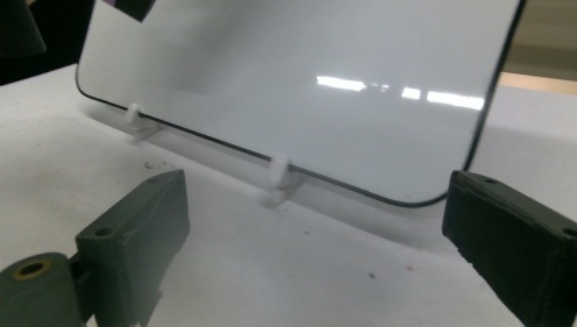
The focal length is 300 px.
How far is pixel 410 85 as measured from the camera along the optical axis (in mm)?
169

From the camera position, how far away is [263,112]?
212mm

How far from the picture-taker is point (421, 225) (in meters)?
0.187

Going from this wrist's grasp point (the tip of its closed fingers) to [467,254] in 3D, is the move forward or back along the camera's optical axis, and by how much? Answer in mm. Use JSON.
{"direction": "back", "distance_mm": 26}

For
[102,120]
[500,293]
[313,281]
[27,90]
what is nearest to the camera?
[500,293]

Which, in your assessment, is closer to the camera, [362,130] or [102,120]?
[362,130]

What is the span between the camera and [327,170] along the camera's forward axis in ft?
0.614

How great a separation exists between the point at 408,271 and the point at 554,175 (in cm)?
14.9

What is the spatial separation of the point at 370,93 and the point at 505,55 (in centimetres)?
6.9

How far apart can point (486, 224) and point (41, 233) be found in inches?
10.06

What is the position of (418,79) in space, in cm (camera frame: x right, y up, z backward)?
(7.5, 4.8, -16.8)

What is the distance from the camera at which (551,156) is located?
0.232m

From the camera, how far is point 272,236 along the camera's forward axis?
0.188m

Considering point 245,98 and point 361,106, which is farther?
point 245,98

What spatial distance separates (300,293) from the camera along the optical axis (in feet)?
0.515

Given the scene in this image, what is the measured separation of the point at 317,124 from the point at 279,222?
0.069 meters

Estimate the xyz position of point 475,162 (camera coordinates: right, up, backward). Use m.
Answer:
(0.149, 0.001, -0.233)

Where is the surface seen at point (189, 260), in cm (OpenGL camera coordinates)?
(-5.8, -5.8, -17.7)

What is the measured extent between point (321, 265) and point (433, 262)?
2.49 inches

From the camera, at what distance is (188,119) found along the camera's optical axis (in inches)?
9.64

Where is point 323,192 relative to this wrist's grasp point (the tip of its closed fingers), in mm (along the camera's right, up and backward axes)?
(17, -13, -104)

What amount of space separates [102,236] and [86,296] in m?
0.012

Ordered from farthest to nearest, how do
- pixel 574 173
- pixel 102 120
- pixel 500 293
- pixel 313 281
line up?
1. pixel 102 120
2. pixel 574 173
3. pixel 313 281
4. pixel 500 293

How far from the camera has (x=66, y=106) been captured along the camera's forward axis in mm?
363

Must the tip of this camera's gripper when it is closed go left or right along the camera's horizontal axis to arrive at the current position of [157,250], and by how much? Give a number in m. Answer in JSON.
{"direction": "left", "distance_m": 0.042}

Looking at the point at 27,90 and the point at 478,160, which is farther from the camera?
the point at 27,90

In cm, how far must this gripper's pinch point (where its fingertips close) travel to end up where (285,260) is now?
7.8
